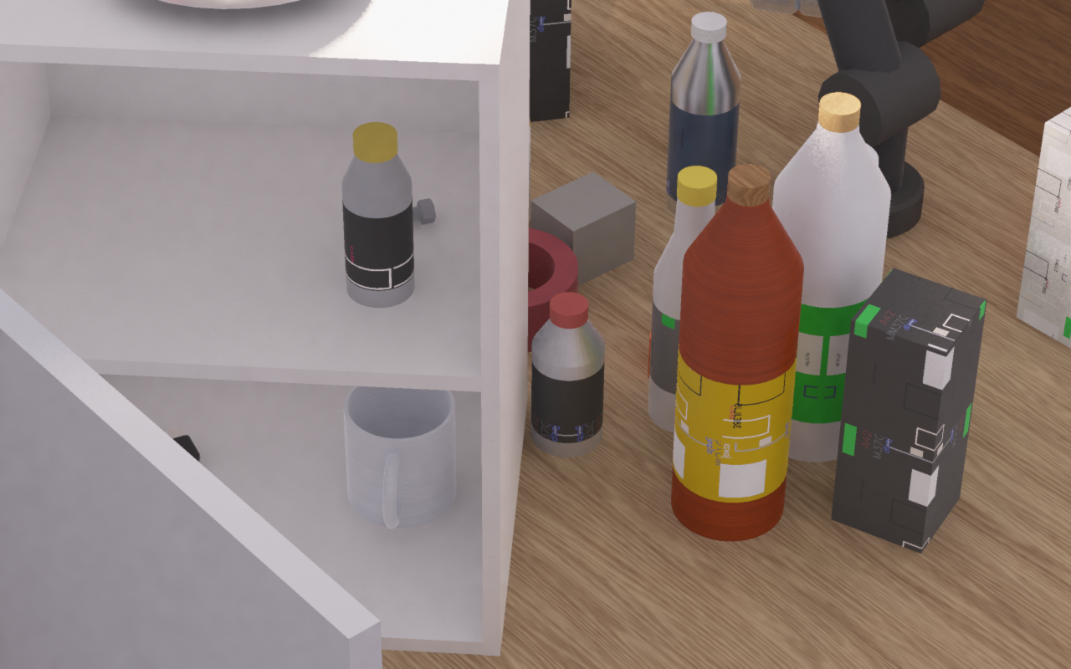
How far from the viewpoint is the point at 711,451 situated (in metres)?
2.039

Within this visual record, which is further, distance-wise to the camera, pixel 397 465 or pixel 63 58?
pixel 397 465

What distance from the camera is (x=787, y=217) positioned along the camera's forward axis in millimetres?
2037

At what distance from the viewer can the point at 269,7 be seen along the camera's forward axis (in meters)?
1.726

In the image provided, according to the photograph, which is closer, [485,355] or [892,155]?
[485,355]

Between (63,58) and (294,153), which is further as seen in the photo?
(294,153)

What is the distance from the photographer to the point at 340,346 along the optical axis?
1.855m

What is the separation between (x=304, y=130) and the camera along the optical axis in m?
2.061

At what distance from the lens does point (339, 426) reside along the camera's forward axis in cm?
217.4

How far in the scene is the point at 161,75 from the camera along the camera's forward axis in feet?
6.713

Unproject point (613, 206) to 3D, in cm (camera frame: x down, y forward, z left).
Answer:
(-10.9, 232.9, -6.7)

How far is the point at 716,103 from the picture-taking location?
7.683 feet

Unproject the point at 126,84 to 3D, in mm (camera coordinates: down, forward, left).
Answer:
(-189, 2053, 308)

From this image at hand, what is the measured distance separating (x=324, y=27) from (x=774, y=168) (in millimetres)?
852

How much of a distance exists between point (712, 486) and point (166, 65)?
588 millimetres

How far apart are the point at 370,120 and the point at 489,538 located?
1.142 feet

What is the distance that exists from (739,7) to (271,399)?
752 millimetres
